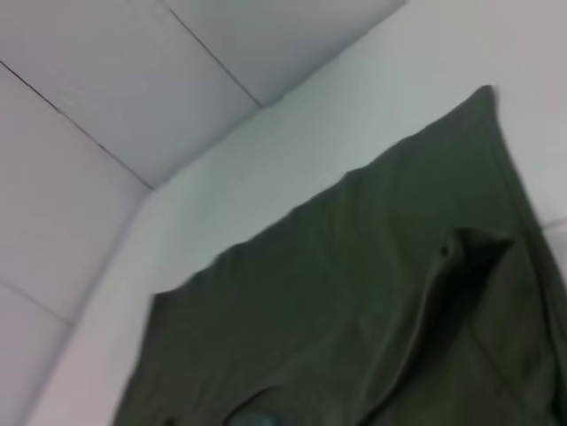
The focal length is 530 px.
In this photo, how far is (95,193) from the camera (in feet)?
3.738

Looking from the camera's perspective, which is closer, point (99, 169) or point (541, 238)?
point (541, 238)

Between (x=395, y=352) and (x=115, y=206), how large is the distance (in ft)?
2.985

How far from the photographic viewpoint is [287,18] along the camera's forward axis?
933 mm

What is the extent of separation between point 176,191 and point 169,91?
0.657 feet

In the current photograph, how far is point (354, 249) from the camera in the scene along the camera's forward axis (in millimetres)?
506

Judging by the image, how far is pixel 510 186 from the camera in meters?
0.415

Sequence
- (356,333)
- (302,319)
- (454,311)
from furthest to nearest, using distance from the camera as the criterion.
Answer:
(302,319) > (356,333) > (454,311)

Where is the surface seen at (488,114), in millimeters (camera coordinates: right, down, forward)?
(186, -94, 504)

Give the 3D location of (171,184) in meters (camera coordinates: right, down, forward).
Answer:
(-0.260, -0.069, 1.189)

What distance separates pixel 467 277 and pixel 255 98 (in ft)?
2.504

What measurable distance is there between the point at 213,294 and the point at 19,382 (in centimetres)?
46.2

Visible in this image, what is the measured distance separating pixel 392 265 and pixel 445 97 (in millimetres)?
228

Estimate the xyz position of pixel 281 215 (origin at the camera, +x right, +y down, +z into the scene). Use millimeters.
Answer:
(-9, 0, 673)

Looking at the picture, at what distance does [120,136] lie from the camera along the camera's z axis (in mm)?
1158

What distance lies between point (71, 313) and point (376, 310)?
75.7 cm

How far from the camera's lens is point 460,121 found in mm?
528

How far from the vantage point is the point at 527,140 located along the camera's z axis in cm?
43.9

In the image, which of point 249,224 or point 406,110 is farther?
point 249,224

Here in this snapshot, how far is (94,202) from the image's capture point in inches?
44.54

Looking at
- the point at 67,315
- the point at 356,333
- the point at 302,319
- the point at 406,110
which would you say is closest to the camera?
the point at 356,333

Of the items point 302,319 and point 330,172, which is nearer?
point 302,319

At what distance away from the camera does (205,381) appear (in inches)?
21.22
